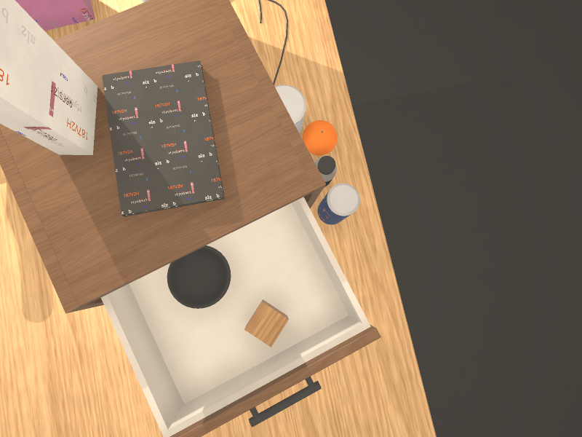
lens-to-bowl seen at (199, 277) distance ... 55.8 centimetres
the bowl seen at (199, 277) to the cube seen at (266, 323) straight line ... 12.3 centimetres
the book seen at (162, 138) depth ... 44.9 centimetres
direct distance the book seen at (162, 138)–the can seen at (338, 204) ... 28.1 centimetres
viewer distance to the can seen at (338, 204) ... 59.8 centimetres
the cube seen at (266, 323) camera range ... 51.6 centimetres
